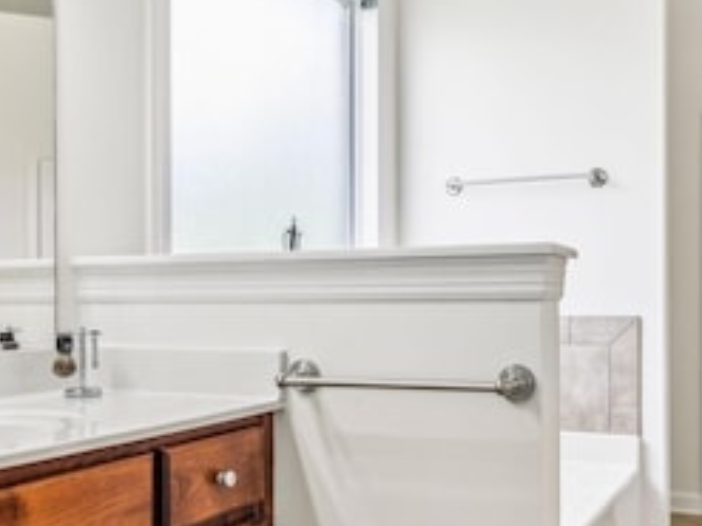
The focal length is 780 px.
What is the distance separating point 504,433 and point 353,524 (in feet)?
1.20

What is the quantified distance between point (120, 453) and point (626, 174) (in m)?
2.22

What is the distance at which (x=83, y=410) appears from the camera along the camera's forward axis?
5.22 feet

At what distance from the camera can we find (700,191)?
12.5 ft

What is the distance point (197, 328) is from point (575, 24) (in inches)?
80.7

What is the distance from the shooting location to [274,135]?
9.81 feet

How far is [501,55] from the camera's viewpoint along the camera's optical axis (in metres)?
3.20

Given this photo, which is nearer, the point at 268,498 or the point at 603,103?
the point at 268,498

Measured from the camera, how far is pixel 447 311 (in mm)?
1432

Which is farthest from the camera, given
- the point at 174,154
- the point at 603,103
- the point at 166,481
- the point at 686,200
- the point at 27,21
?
the point at 686,200

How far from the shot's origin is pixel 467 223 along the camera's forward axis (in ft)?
10.7

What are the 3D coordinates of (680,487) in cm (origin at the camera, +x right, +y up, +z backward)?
(172, -117, -377)

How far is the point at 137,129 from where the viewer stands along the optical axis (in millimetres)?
2211

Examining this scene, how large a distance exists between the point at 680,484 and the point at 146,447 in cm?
331

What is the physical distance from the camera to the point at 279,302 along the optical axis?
5.34 feet

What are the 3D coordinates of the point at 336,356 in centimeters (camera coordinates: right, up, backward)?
(-2, -19, -155)

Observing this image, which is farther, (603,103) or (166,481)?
(603,103)

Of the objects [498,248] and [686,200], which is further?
[686,200]

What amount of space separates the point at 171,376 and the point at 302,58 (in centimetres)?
178

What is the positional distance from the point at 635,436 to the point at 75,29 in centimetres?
220

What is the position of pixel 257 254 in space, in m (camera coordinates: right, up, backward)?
(-0.18, 0.01, -1.63)

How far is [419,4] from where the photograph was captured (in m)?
3.45

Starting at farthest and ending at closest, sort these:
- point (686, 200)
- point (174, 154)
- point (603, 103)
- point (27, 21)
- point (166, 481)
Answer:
point (686, 200), point (603, 103), point (174, 154), point (27, 21), point (166, 481)
